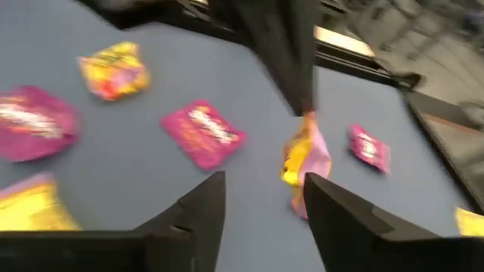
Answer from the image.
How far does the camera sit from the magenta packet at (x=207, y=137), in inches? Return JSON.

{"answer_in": 11.4}

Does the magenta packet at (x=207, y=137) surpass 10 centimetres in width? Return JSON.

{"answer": false}

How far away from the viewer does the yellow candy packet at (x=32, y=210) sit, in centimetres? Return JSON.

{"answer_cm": 17.7}

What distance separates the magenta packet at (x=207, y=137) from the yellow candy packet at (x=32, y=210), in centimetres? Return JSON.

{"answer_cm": 16.8}

